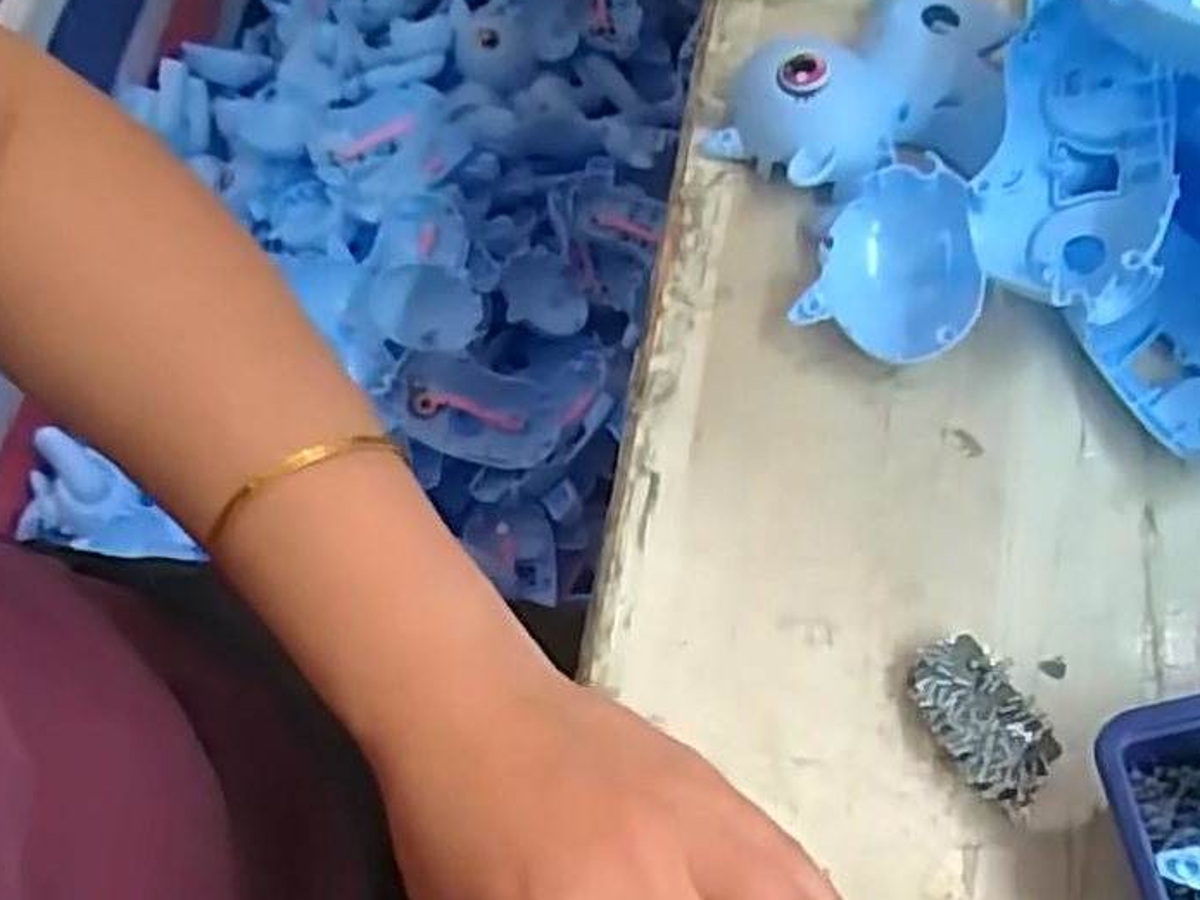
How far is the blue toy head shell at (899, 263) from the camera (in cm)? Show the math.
Opposite edges: (946, 168), (866, 355)
True span ~ 7.5 cm
Apparent span = sqrt((946 - 866)**2 + (355 - 168)**2) = 203 px
Focal length ~ 1070 px
Depth = focal length * true span / apparent span = 1070 * 7.5 / 203 = 39.5 cm
